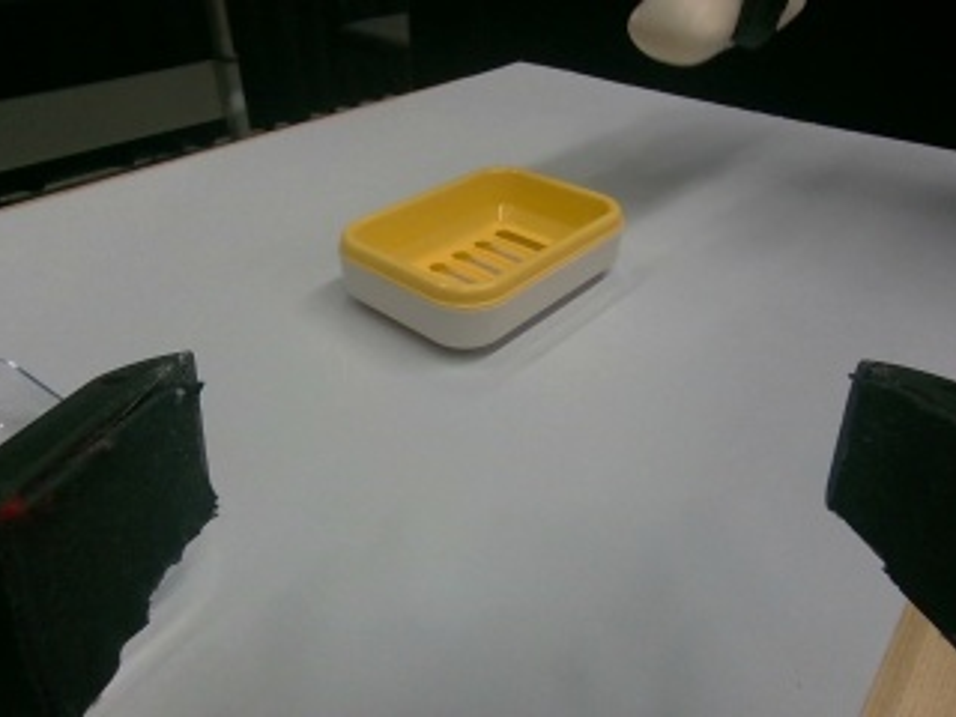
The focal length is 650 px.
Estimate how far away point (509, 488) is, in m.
0.226
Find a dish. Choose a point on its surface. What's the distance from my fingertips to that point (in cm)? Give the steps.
Where the fingertips would meet: pixel (516, 395), depth ≈ 11.2 cm
Dish: pixel (482, 252), depth ≈ 34.2 cm
Forward = object depth - fingertip depth = 34.2 - 11.2 = 23.0 cm
Right of the fingertips ≈ 0.4 cm
Down from the fingertips ≈ -6.2 cm
Straight-line distance = √(forward² + right² + down²) = √(23.0² + 0.4² + (-6.2)²) = 23.8 cm
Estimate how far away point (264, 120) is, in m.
1.812
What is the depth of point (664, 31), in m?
0.311
